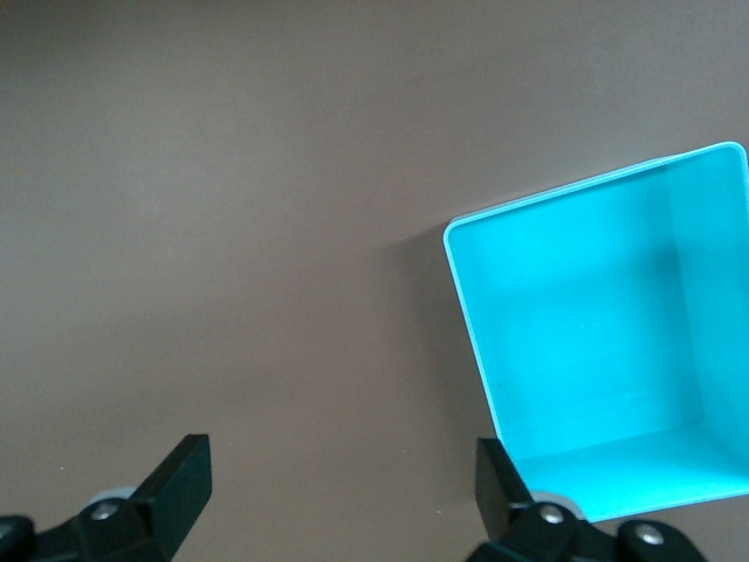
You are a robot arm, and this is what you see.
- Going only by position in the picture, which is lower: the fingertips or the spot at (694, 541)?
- the spot at (694, 541)
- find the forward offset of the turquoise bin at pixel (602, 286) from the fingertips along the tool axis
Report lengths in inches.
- 12.4 in
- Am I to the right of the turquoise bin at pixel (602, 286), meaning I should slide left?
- no
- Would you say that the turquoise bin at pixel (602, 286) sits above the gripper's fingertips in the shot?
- yes
